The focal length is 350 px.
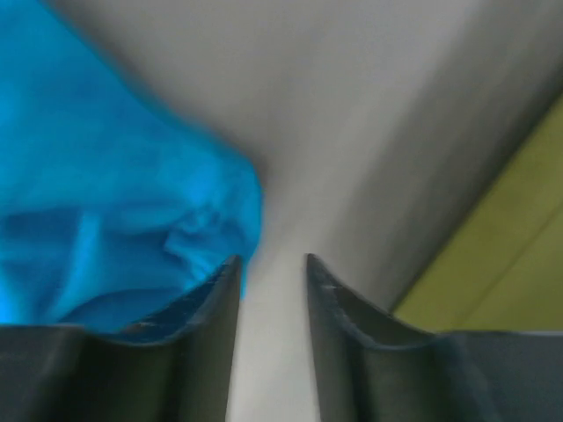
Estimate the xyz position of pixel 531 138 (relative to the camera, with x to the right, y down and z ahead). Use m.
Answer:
(0.127, -0.038, 0.173)

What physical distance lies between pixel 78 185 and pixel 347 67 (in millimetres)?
137

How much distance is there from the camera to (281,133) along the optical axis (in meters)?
0.171

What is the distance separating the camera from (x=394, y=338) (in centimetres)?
6.6

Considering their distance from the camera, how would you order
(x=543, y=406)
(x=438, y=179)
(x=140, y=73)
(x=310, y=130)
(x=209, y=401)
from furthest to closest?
(x=438, y=179) > (x=310, y=130) > (x=140, y=73) > (x=209, y=401) > (x=543, y=406)

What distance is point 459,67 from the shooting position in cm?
17.3

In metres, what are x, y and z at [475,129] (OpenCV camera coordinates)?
(0.107, -0.046, 0.188)

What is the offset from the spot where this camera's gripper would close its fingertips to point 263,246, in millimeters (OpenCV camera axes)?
(-6, -2, 46)

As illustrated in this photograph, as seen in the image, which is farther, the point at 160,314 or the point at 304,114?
the point at 304,114

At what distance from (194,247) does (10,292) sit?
0.089 m

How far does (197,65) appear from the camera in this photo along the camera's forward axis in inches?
6.00

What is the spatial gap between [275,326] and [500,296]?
0.127 metres

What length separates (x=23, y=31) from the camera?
13.2cm

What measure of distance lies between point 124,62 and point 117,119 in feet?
0.079

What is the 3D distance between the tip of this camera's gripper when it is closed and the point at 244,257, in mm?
40

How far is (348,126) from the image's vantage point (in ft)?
0.575

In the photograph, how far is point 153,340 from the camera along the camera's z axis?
6.4cm

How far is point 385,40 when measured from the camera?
16.2 centimetres

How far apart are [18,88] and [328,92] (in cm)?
13.3

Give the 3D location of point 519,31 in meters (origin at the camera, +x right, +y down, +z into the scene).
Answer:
(0.119, -0.092, 0.171)

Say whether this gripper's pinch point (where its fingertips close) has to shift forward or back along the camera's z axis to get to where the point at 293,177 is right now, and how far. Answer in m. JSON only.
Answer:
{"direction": "forward", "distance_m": 0.032}

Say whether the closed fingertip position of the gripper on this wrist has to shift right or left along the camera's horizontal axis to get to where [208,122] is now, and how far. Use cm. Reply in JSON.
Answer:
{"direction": "left", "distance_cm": 3.1}

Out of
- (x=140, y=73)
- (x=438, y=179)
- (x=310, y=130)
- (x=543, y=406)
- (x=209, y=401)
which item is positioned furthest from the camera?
(x=438, y=179)

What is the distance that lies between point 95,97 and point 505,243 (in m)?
0.194

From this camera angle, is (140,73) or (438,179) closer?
(140,73)

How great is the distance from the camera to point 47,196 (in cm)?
15.6
